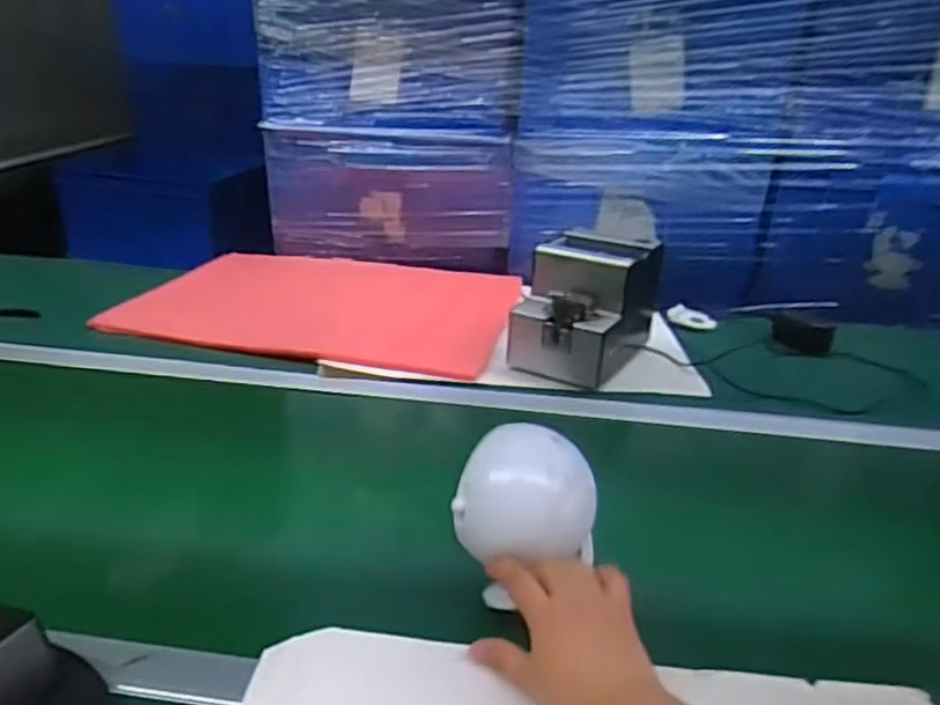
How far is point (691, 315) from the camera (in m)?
1.074
